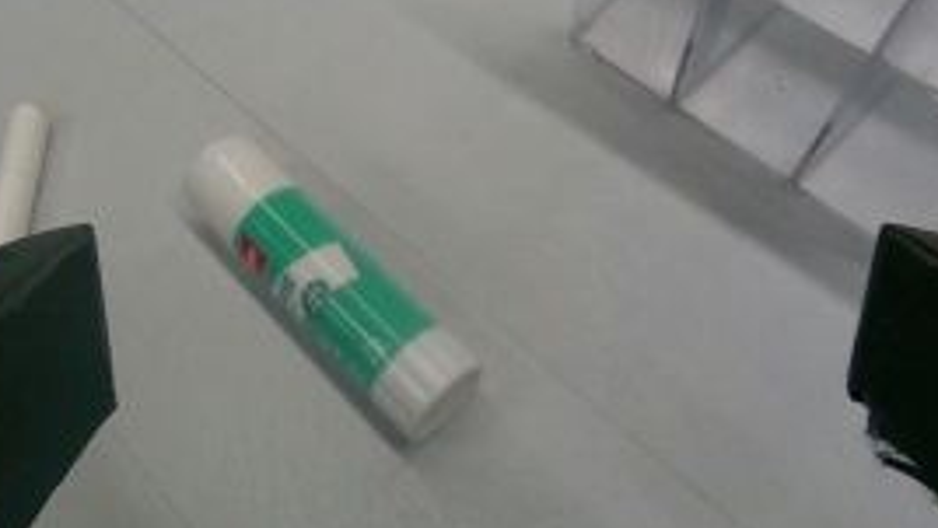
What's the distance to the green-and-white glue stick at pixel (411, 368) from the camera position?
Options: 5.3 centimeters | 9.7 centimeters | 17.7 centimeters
17.7 centimeters
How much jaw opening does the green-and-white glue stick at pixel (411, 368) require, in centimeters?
2.4 centimeters.
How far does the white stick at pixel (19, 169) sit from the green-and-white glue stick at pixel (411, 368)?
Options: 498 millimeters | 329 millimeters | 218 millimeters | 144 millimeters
144 millimeters
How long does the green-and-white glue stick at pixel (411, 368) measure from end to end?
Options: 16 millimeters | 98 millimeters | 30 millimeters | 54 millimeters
98 millimeters
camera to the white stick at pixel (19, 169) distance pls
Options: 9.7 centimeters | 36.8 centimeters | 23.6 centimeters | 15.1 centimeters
23.6 centimeters
